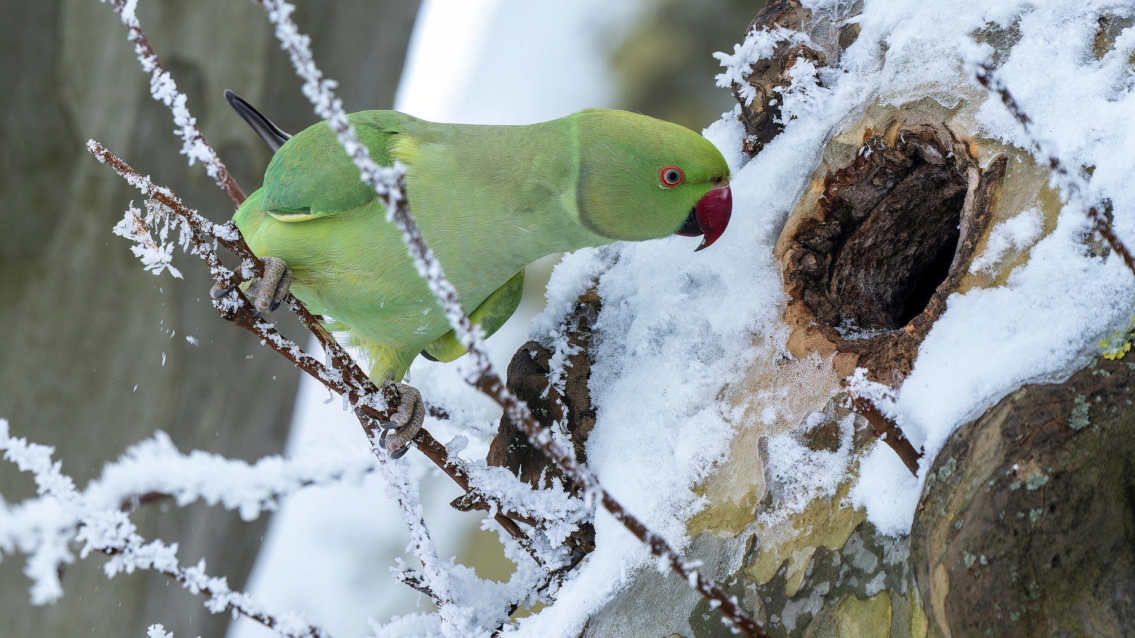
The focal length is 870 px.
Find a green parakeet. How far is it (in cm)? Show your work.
Pixel: (468, 214)
Edge pixels: (253, 247), (726, 169)
Apparent size = √((726 − 253)² + (247 − 169)²) = 479 px
True size ≈ 15.0 cm
Depth = focal length × true size ÷ apparent size = 870 × 15.0 ÷ 479 = 27.2 cm
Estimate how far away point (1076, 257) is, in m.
0.20
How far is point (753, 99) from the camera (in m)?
0.28
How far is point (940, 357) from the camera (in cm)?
20.6
